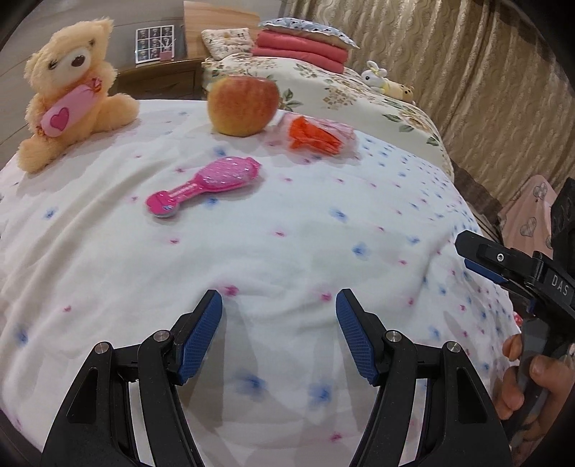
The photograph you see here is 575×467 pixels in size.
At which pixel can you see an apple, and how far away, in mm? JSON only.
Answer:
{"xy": [243, 105], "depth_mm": 211}

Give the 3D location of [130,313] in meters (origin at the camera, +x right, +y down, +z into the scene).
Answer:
(-0.083, 0.044, 0.101)

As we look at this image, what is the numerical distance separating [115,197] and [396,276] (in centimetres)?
24.2

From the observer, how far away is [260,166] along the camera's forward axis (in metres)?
0.196

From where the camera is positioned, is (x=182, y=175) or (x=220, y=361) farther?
(x=182, y=175)

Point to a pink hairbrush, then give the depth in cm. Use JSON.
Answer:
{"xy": [204, 185], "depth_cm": 16.8}

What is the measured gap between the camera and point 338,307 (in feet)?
0.380

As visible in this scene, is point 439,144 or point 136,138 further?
point 439,144

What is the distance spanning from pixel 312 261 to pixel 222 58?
1.442 metres

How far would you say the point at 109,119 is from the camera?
0.219m

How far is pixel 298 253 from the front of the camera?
15.3cm

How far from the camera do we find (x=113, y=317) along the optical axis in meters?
0.096

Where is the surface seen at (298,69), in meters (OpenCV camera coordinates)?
(0.106, -0.803, 0.849)

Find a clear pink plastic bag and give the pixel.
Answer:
(315, 137)

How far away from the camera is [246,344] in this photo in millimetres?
107

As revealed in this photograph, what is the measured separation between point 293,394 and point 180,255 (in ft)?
0.348

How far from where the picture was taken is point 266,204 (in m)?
0.179

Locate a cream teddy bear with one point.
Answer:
(68, 93)

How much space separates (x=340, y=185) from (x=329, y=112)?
792 millimetres

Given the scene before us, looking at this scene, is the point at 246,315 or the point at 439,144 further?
the point at 439,144

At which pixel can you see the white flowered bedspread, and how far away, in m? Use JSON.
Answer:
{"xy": [287, 252], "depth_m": 0.152}

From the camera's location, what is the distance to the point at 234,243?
14.8 cm
